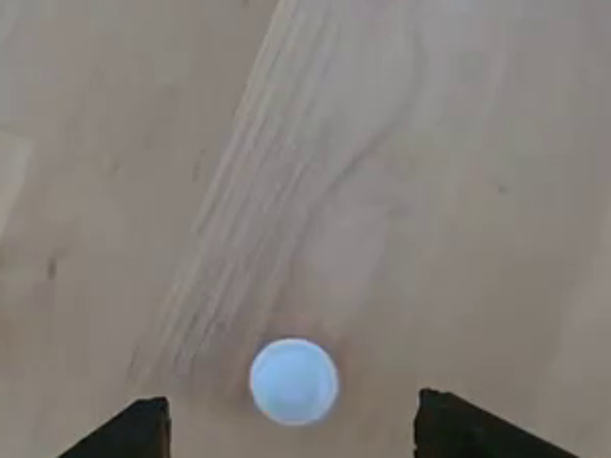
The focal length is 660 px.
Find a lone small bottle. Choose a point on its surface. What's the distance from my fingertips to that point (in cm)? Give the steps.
Where the fingertips would meet: at (287, 411), depth ≈ 11.0 cm
Lone small bottle: at (295, 381), depth ≈ 12.5 cm
Forward = object depth - fingertip depth = 12.5 - 11.0 = 1.5 cm
Right of the fingertips ≈ 0.3 cm
Down from the fingertips ≈ -0.3 cm
Straight-line distance = sqrt(forward^2 + right^2 + down^2) = sqrt(1.5^2 + 0.3^2 + (-0.3)^2) = 1.6 cm
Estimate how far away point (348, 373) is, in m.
0.163
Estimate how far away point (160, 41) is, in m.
0.171
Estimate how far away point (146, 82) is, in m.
0.171
